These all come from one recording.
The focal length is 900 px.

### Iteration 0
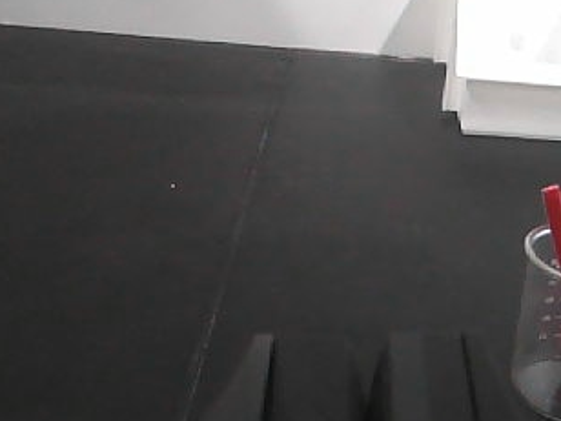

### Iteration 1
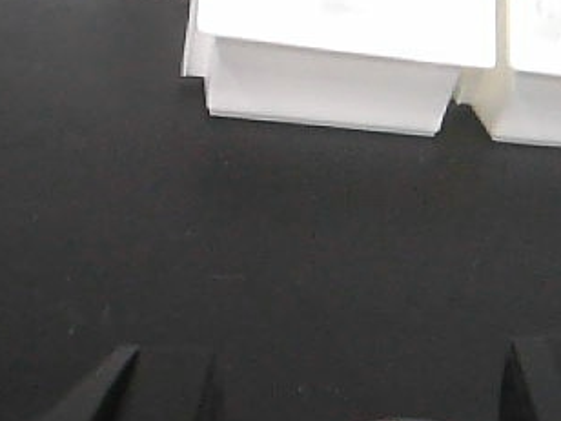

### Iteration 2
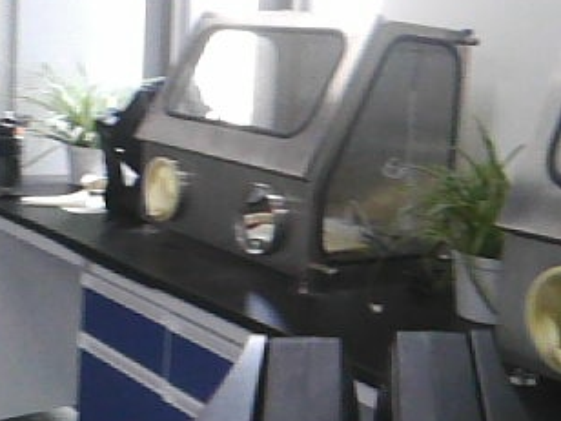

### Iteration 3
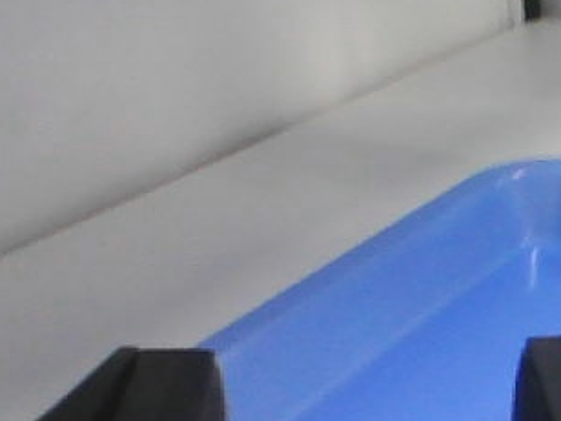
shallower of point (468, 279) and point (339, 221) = point (468, 279)
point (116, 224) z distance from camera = 46.4 cm
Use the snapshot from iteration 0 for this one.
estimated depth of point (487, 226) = 55.2 cm
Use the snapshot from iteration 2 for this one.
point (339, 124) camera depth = 173.5 cm
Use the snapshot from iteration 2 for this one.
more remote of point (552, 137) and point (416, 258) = point (416, 258)
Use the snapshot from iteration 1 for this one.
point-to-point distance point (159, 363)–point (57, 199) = 28.9 cm
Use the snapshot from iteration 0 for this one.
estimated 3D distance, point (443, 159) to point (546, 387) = 28.4 cm
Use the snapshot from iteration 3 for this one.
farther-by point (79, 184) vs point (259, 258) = 7.7 cm
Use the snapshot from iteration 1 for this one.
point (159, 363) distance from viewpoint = 10.9 cm
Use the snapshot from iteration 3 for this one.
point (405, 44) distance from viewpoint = 62.1 cm
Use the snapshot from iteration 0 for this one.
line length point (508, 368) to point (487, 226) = 14.4 cm
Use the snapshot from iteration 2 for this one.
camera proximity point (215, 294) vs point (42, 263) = point (215, 294)
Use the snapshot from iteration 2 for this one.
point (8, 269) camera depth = 268.6 cm
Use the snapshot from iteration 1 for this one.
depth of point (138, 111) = 46.6 cm
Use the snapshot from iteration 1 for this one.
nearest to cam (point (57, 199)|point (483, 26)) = point (57, 199)
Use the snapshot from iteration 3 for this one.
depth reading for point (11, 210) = 46.3 cm
